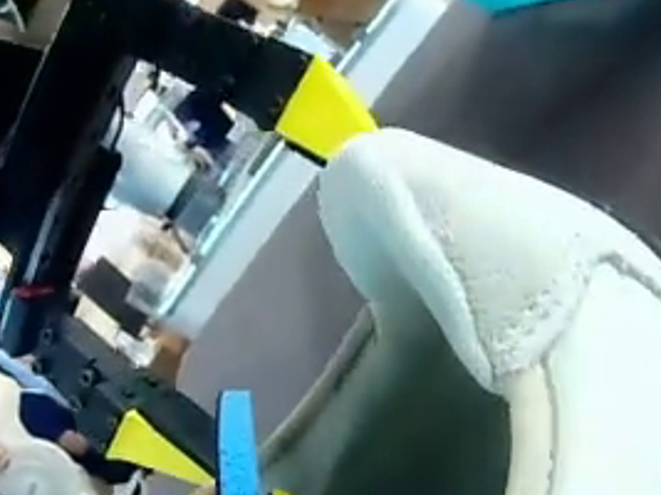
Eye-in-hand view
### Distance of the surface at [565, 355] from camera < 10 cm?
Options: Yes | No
Yes

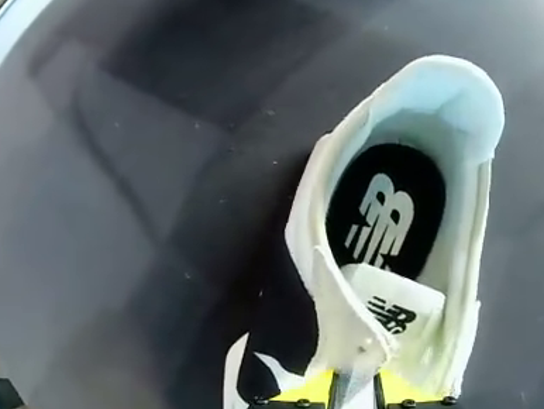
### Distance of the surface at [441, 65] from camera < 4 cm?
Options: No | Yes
No

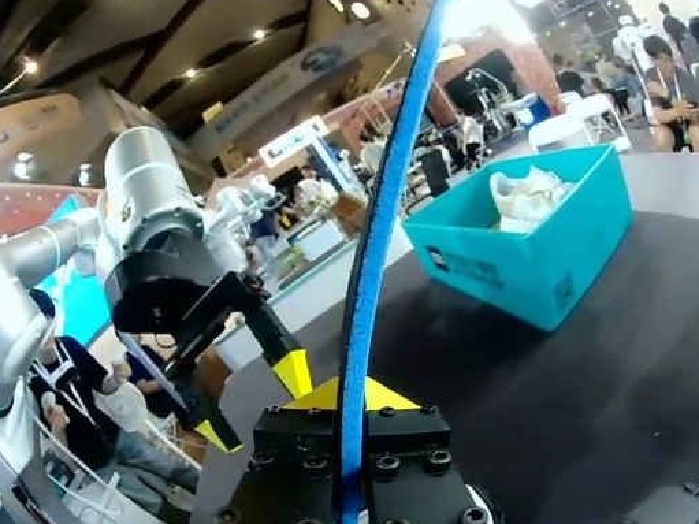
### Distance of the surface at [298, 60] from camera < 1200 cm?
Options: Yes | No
Yes

